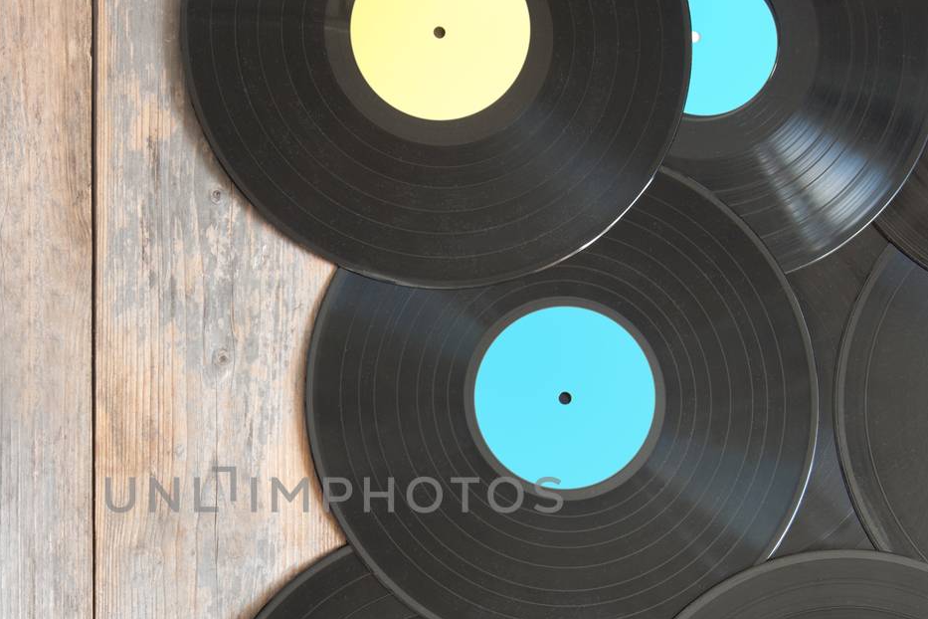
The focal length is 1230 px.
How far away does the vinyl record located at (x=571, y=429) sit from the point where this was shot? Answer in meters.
approximately 0.71 m
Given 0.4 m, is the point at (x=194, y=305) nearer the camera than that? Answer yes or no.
no
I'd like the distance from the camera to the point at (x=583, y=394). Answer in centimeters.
approximately 71 cm
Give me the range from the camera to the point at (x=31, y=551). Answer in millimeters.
approximately 717 mm
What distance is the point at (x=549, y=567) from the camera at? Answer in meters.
approximately 0.71 m
